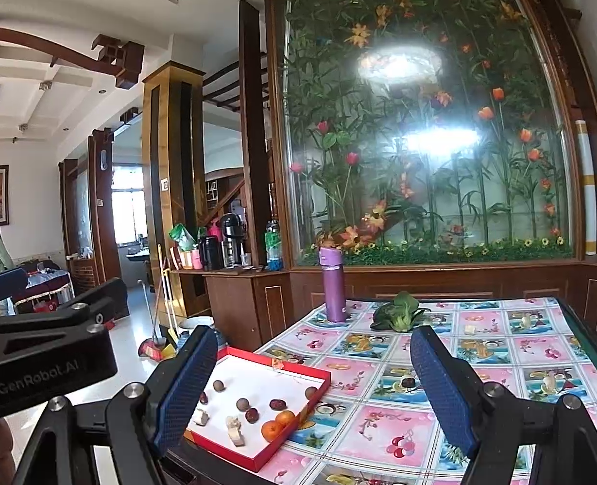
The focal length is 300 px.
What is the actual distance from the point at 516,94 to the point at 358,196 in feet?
3.861

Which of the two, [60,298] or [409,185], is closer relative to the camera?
[409,185]

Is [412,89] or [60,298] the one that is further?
[60,298]

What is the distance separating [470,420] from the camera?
67 millimetres

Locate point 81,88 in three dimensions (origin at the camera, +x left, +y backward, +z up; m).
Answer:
(2.601, -2.498, 1.828)

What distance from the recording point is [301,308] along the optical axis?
1.909m

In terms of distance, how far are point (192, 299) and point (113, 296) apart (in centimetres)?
244.5

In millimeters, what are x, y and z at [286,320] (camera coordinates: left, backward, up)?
(83, -1938, -512)

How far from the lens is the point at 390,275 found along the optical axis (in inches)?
62.66

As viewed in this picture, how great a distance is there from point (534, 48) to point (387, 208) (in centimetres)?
145.7

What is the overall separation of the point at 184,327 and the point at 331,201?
56.50 inches

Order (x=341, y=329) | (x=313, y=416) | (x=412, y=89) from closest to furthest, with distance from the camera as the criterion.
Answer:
(x=313, y=416), (x=341, y=329), (x=412, y=89)

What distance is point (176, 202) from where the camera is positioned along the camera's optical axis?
2.317 meters

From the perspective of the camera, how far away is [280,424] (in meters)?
0.380

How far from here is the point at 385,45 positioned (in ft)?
4.958

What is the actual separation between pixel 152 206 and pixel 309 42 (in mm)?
1833

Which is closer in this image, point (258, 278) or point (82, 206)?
point (258, 278)

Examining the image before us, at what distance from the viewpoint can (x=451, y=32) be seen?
4.318ft

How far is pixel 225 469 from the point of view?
30.9cm

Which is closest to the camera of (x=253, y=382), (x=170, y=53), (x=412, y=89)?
(x=253, y=382)

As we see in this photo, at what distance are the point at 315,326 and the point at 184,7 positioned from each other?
259.2 centimetres

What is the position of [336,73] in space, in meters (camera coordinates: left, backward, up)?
(-0.232, -1.680, 1.080)

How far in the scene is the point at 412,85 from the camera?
1493mm
